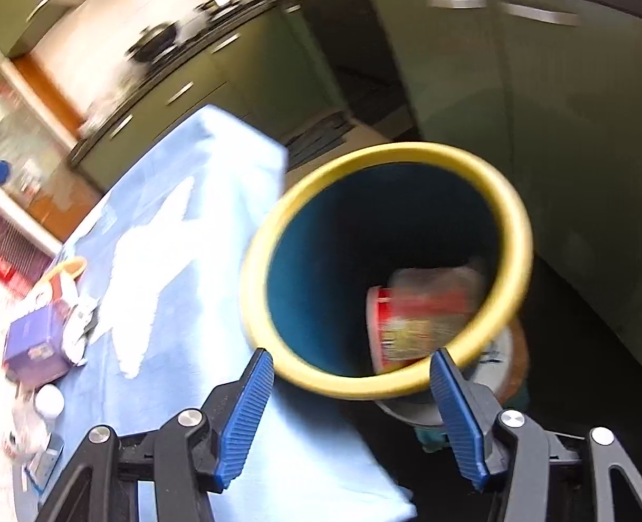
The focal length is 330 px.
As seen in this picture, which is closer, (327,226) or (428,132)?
(327,226)

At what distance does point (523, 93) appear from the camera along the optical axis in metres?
0.43

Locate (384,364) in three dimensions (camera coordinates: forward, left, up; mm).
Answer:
(316, -64, -106)

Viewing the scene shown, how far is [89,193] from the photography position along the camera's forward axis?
134.5cm

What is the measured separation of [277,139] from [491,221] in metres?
1.64

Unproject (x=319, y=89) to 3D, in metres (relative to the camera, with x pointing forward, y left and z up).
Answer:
(1.582, 0.025, 0.928)

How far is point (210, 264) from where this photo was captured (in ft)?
0.83

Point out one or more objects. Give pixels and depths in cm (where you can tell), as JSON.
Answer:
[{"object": "crumpled clear plastic cup", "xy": [433, 281]}, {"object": "white bottle cap", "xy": [49, 399]}, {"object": "red printed cup", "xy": [418, 331], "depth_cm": 31.6}, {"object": "blue cloth", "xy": [185, 257], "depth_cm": 26.7}, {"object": "yellow-rimmed bin", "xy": [518, 246], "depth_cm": 18.4}, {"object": "purple box", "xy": [35, 347]}]

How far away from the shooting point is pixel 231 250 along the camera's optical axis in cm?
28.0

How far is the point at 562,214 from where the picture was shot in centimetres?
53.5

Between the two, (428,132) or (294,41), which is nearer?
(428,132)

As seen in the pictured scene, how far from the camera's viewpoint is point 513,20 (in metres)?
0.33

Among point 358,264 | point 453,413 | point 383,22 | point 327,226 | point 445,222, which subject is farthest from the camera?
point 383,22

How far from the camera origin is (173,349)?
8.30 inches

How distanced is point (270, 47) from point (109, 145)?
94.5 centimetres

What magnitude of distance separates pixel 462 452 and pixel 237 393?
66 millimetres

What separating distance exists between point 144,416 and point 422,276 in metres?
0.31

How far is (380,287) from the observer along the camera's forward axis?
36.3 cm
